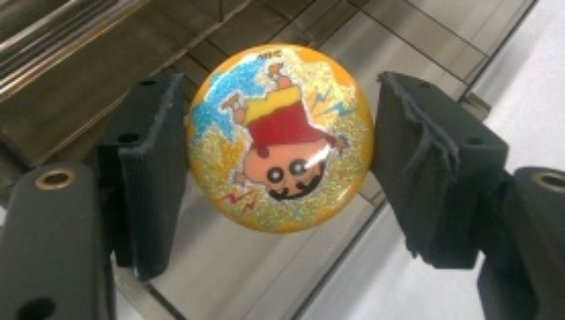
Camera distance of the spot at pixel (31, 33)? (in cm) 9.0 centimeters
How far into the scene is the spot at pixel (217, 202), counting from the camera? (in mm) 95 millimeters
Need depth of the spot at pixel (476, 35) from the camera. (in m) 0.245 meters
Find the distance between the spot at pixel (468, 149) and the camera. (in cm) 7.7 centimeters
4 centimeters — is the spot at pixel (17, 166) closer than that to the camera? no
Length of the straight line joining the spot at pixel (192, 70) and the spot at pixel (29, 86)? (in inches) 4.8 inches
